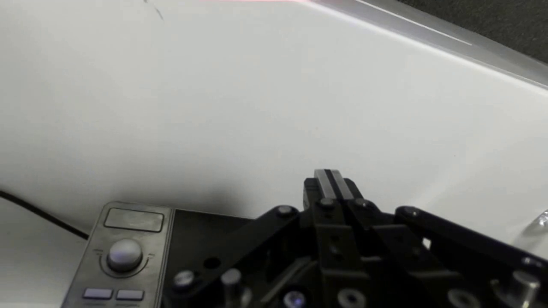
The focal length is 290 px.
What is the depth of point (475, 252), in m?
0.098
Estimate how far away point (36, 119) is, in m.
0.284
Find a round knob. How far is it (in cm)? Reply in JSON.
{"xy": [124, 258], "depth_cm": 28.9}
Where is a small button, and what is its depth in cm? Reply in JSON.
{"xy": [126, 294], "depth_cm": 27.5}
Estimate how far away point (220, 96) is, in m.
0.291
